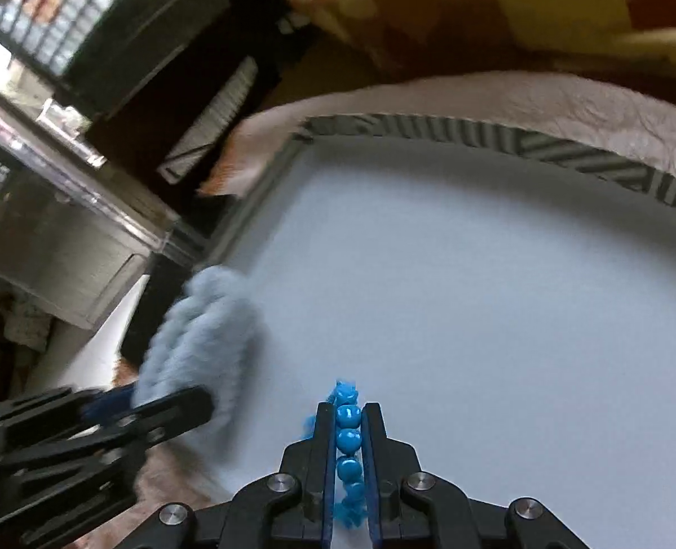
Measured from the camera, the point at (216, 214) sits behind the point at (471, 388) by 13 cm.
